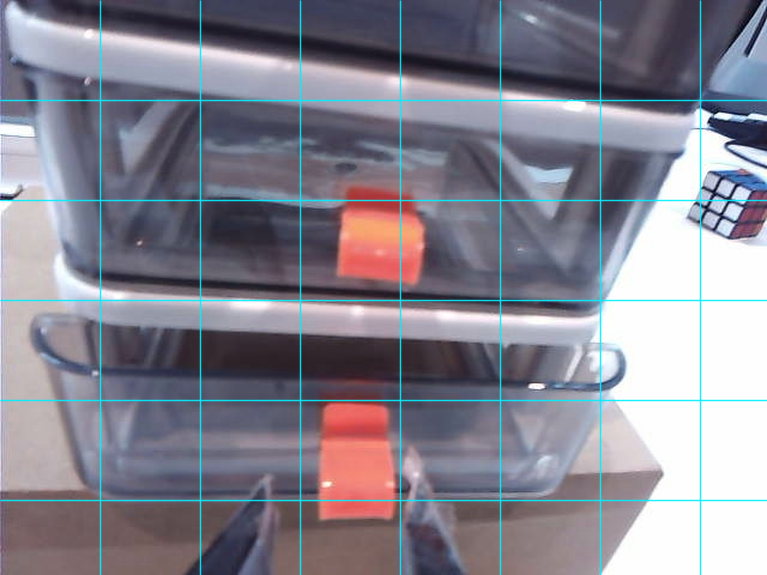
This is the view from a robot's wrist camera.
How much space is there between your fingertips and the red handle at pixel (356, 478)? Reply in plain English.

About 3 cm.

